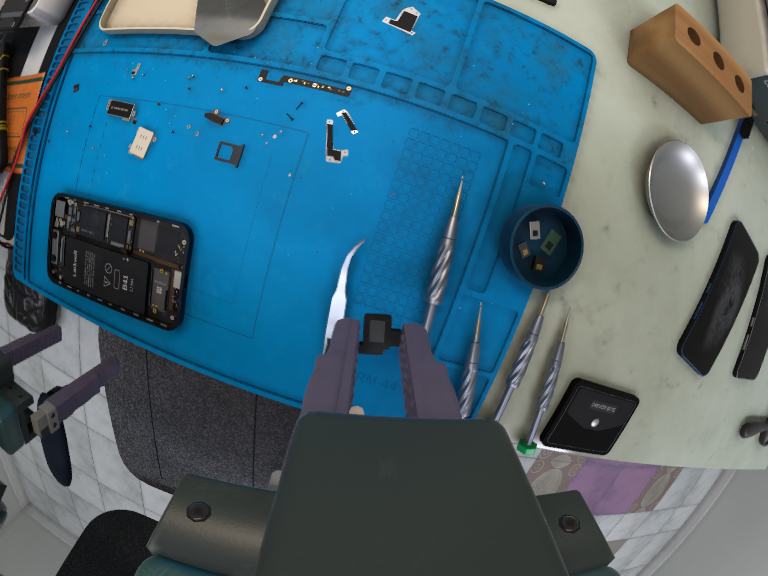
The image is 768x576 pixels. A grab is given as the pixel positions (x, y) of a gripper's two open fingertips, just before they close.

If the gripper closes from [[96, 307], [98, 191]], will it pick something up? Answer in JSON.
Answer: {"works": true}

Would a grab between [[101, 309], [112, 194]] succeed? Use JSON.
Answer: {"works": true}

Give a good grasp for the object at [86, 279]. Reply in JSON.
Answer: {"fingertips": [[105, 311], [116, 195]]}

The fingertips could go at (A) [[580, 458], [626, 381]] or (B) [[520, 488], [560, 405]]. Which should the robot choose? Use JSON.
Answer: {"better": "A", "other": "finger_hits_object"}

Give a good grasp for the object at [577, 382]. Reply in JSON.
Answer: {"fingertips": [[567, 455], [611, 377]]}

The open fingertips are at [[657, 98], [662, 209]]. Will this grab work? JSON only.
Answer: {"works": false, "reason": "slips"}

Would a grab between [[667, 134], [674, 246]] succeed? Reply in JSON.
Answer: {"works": true}

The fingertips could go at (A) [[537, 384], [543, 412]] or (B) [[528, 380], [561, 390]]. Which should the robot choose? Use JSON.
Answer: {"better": "B", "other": "too_narrow"}

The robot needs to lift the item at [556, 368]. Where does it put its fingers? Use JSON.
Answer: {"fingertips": [[526, 386], [562, 389]]}

